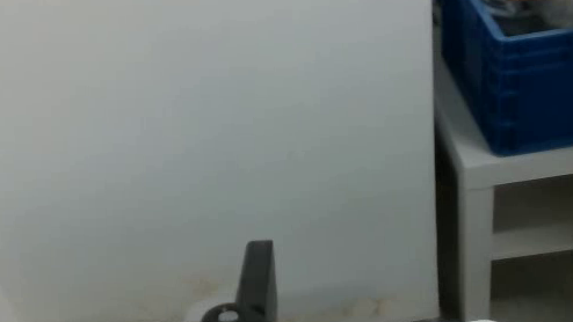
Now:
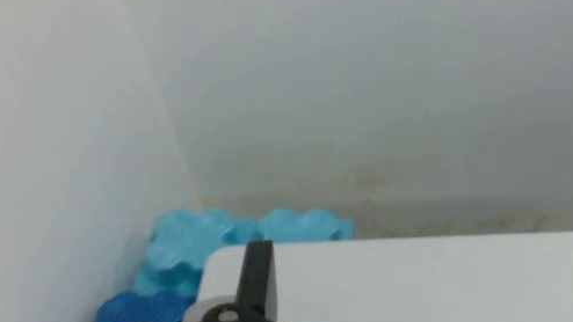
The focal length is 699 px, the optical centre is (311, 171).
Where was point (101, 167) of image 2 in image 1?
out of view
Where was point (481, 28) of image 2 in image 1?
[290, 132]
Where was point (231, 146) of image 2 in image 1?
[52, 271]
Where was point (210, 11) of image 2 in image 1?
[7, 139]
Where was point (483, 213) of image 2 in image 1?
[324, 303]
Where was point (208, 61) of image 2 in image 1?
[12, 189]
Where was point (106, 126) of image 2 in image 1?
out of view
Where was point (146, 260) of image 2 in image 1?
out of view
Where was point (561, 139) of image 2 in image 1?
[384, 225]
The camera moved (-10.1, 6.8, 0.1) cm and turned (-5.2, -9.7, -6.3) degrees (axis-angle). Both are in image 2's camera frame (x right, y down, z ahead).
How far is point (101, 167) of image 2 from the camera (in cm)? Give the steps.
Match in image 1: out of view, so can't triangulate
Depth ≈ 98.0 cm
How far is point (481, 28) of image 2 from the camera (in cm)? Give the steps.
Match in image 1: (290, 132)
Lens distortion: small
Without the rotation = (290, 132) rotated by (5.2, 9.7, 6.3) degrees = (417, 72)
Disparity in x = 417 − 481 = -64 px
Pixels from centre = 417 − 311 = 106 px
Depth = (focal length × move right − pixels from centre × move ahead) ÷ disparity = (699 × (-10.1) − 106 × 0.1) ÷ (-64) = (-7059.9 − 10.6) ÷ (-64) = -7070.5 ÷ (-64) = 110.5 cm
